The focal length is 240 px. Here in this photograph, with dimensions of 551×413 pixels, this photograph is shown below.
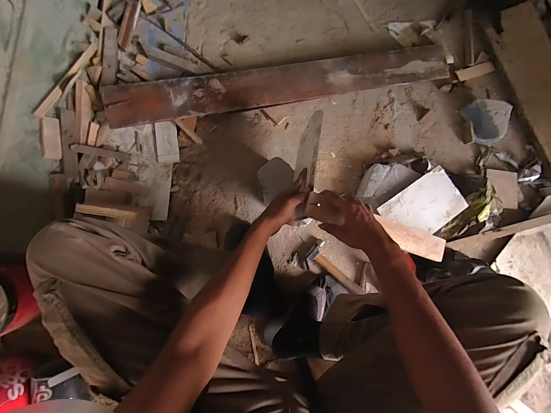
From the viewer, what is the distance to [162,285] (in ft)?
1.31

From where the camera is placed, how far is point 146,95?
662 mm

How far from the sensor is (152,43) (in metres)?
0.74

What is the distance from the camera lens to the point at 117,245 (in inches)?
14.78

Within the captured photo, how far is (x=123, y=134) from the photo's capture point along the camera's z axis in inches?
27.26

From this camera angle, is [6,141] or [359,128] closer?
[6,141]

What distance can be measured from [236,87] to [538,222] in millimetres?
1041

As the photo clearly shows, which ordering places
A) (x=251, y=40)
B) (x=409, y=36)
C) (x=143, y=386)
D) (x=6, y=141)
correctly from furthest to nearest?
1. (x=409, y=36)
2. (x=251, y=40)
3. (x=6, y=141)
4. (x=143, y=386)

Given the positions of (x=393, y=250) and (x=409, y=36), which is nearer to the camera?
(x=393, y=250)

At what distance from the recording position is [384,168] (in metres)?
0.72

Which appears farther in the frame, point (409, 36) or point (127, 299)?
point (409, 36)

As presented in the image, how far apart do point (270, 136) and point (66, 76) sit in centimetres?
55.5

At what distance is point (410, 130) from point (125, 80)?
88.0cm

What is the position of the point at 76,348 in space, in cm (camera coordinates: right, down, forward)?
(-26.2, 18.7, 32.1)

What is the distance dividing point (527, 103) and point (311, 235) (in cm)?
96.4

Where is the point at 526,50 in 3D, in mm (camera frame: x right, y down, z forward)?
(906, -566, 883)

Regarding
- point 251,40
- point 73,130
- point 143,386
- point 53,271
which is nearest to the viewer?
point 143,386

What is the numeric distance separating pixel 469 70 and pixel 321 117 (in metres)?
0.70

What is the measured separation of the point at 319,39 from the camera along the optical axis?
81.9 centimetres

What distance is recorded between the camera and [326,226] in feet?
1.68

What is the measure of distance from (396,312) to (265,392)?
0.759ft

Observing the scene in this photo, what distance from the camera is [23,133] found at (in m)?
0.57

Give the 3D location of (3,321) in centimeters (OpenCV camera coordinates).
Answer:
(-53.2, 22.6, 47.9)
